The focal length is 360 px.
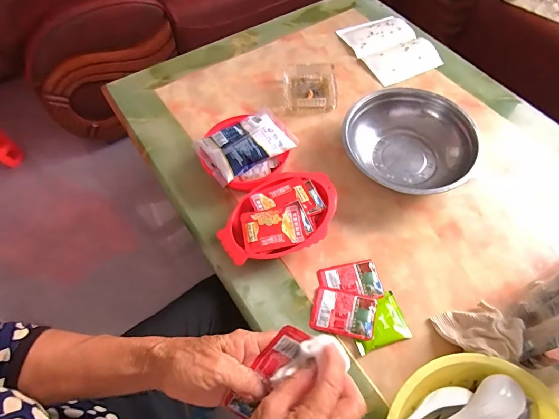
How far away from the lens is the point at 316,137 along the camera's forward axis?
2.511 ft

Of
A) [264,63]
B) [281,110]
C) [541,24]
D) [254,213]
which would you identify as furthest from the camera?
[541,24]

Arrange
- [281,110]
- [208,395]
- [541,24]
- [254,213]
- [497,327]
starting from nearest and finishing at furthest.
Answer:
[208,395]
[497,327]
[254,213]
[281,110]
[541,24]

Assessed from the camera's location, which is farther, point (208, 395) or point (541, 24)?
point (541, 24)

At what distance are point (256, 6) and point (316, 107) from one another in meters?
0.78

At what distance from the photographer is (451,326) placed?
1.756 feet

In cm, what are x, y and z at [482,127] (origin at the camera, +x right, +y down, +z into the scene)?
(46.6, -18.8, 77.7)

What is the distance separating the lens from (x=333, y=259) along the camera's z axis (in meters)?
0.62

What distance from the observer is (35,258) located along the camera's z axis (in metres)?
1.49

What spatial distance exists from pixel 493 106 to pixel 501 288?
461mm

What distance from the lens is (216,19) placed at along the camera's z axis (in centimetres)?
129.1

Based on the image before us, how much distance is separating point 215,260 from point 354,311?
0.841ft

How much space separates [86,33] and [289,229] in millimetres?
1073

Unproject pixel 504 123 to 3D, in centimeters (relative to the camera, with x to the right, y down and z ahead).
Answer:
(52.1, -19.9, 77.7)

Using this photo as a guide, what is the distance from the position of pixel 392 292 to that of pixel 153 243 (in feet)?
3.88

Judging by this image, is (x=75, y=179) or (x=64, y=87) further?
(x=75, y=179)

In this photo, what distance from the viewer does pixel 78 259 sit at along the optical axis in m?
1.50

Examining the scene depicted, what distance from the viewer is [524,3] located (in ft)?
3.60

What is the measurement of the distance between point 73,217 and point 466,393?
4.969 ft

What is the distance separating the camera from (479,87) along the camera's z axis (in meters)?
0.82

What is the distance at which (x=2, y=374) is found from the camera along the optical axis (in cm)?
32.7

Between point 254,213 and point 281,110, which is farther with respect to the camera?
point 281,110

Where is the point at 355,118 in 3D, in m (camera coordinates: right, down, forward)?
(0.158, -0.188, 0.723)
